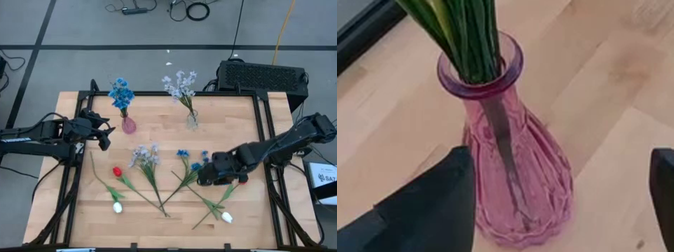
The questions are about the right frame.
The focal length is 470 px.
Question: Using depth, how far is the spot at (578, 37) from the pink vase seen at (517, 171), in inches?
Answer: 6.7 in

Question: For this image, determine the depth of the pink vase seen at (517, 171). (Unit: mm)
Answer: 235 mm

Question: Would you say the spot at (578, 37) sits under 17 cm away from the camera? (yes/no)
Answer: No

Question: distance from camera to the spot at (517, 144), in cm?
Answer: 22.1 cm

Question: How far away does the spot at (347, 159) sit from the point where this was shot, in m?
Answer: 0.340 m

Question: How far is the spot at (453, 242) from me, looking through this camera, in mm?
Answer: 88 mm

